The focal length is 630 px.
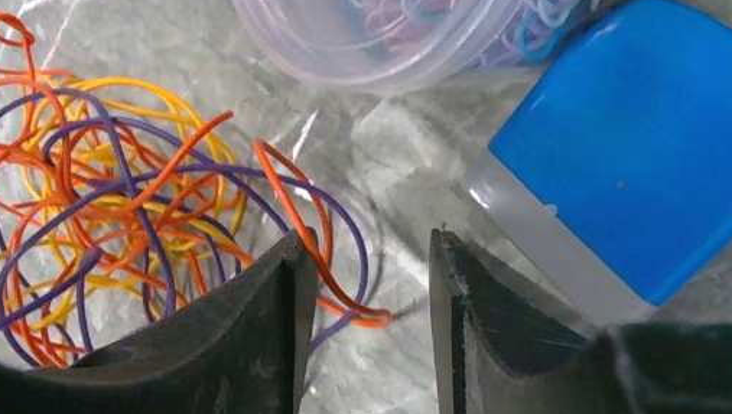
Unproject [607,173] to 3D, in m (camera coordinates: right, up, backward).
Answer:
(0.042, 0.006, -0.106)

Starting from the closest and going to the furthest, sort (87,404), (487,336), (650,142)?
1. (87,404)
2. (487,336)
3. (650,142)

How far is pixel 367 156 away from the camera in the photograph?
0.545ft

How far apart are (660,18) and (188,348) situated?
8.7 centimetres

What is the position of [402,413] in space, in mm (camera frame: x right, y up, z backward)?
(10, -55, -172)

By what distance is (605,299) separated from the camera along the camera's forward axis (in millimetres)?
110

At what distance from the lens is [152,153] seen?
0.672 feet

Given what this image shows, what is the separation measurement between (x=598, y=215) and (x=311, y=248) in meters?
0.064

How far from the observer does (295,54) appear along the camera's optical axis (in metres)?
0.107

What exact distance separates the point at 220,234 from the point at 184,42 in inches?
2.56

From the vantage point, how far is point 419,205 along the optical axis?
6.21 inches

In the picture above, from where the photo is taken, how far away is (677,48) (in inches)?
3.82

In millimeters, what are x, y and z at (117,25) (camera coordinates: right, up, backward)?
(-90, 66, -227)

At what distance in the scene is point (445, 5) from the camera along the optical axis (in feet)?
0.329

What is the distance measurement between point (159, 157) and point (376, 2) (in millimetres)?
119

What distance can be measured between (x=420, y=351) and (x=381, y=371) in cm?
1.5

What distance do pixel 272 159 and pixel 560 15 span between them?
0.105 m

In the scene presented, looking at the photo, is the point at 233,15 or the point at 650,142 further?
the point at 233,15

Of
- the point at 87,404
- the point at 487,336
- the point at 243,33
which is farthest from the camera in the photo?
the point at 243,33

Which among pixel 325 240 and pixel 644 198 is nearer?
pixel 644 198

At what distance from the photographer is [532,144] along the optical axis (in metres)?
0.114

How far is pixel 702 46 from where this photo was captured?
95 millimetres

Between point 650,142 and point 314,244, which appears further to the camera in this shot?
point 314,244
